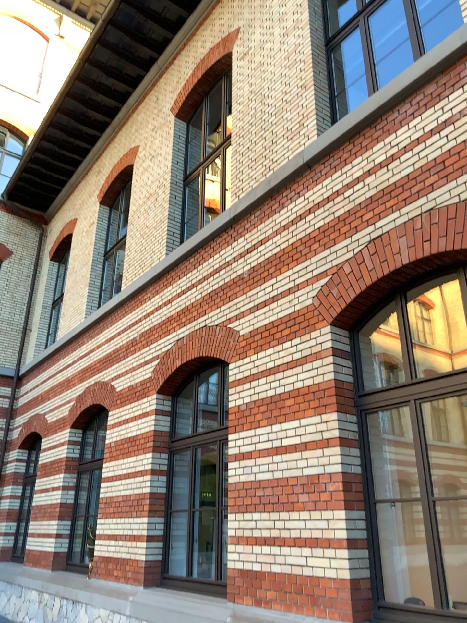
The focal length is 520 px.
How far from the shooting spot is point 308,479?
14.5ft

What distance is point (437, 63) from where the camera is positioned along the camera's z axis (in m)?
4.34

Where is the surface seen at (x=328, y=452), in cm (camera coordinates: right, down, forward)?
(81, 125, 436)

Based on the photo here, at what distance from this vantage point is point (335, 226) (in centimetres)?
490

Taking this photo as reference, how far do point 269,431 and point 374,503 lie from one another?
3.80 ft

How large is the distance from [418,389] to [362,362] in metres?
0.65

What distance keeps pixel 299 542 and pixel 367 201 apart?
3027 millimetres

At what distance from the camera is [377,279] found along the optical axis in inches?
173

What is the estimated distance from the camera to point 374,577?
396 cm

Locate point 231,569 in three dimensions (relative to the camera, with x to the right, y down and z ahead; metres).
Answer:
(-0.01, 2.51, 4.89)

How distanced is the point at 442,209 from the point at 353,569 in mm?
2869

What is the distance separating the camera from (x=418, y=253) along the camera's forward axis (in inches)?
163

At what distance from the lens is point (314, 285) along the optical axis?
16.2 ft

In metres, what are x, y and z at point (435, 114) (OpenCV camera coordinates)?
(1.69, -1.59, 4.30)

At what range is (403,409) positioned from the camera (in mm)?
4184

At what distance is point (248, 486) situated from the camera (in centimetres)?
498
